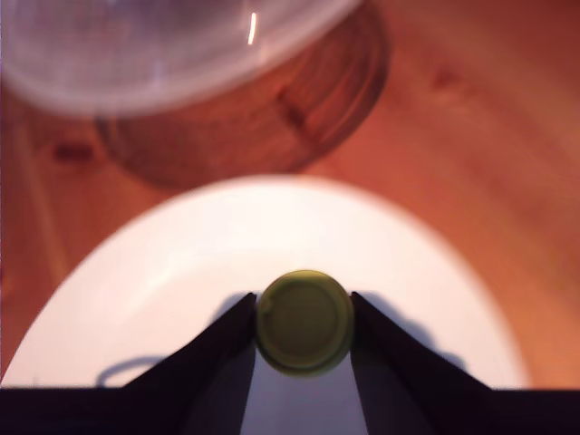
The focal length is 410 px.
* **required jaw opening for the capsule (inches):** 1.1
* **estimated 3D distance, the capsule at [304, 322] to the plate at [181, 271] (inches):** 3.7
